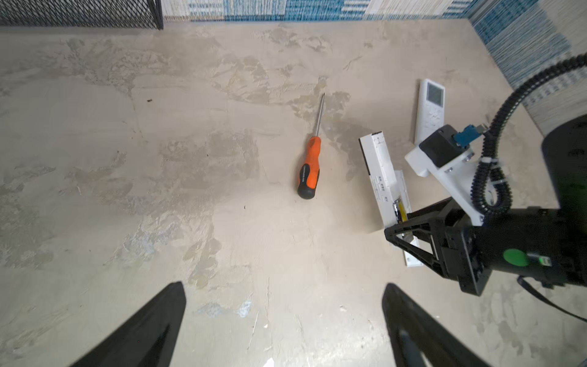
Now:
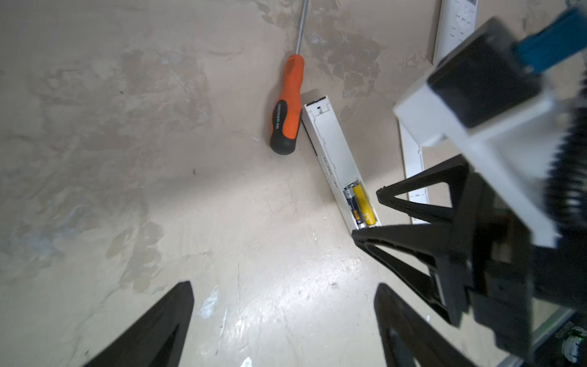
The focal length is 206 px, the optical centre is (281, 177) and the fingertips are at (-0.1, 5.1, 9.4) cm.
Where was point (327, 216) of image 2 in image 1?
[336, 249]
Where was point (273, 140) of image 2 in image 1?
[300, 189]
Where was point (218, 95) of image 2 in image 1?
[263, 159]
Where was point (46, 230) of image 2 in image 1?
[152, 236]
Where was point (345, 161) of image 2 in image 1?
[350, 207]
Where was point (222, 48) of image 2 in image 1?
[268, 131]
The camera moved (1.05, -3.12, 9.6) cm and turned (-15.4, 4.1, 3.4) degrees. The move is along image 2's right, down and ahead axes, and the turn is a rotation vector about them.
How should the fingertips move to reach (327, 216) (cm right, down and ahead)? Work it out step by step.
Match in image 1: (336, 249)
Lens distortion: small, but non-square pixels can throw off triangulation
Depth by eye ~ 23.4 cm
Right of the camera ~ 5.2 cm
Down from the camera ~ 4.1 cm
Offset = (right, down, depth) - fingertips = (5.2, 4.1, 23.4) - (-0.1, 5.1, 9.4) = (5.3, -1.0, 14.0) cm
If I closed now, would that point be between the fingertips? no
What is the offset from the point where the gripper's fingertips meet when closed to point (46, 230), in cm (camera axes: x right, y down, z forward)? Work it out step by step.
Match in image 1: (152, 236)
Lens distortion: small
Without the rotation = (152, 236) rotated by (15.4, -4.1, -3.4) degrees = (139, 188)
Parallax in x = 139 - 46 = 93 px
Pixels from centre = 139 - 281 = -142 px
Depth = (focal length * move right - pixels from centre * move ahead) / parallax = (206 * 1.05 - (-142) * 9.6) / 93 = (216.3 - (-1363.2)) / 93 = 1579.5 / 93 = 17.0 cm
Right of the camera ~ -19.5 cm
Down from the camera ~ 4.1 cm
Offset = (right, down, depth) - fingertips = (-19.5, 4.1, 17.0) - (-0.1, 5.1, 9.4) = (-19.4, -1.0, 7.6) cm
If I closed now, would that point be between the fingertips? no
